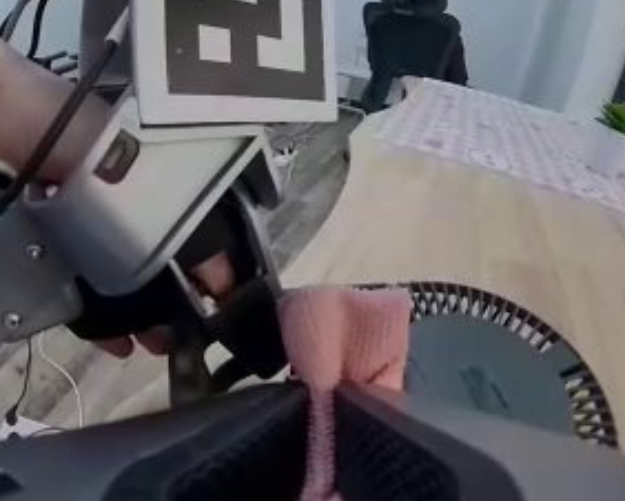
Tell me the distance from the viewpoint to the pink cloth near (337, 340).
Roughly 9.7 centimeters
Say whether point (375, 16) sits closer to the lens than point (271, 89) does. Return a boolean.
False
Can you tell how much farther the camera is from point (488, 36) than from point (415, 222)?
Roughly 189.3 centimeters
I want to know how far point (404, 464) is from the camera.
Roughly 5.8 centimeters
